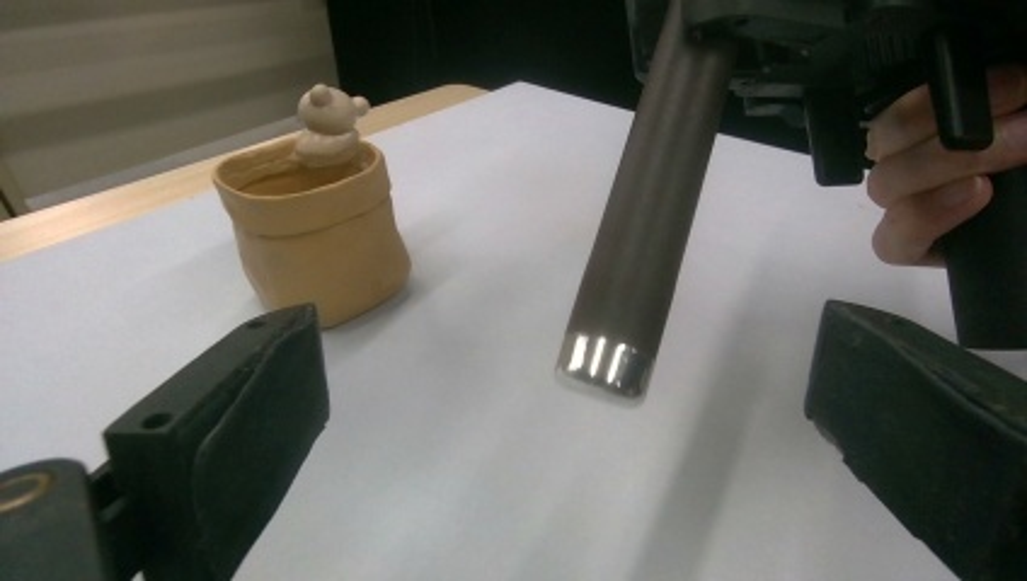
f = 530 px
further back: the tan pot located at (323, 250) or the shiny metal end cap located at (604, 364): tan pot
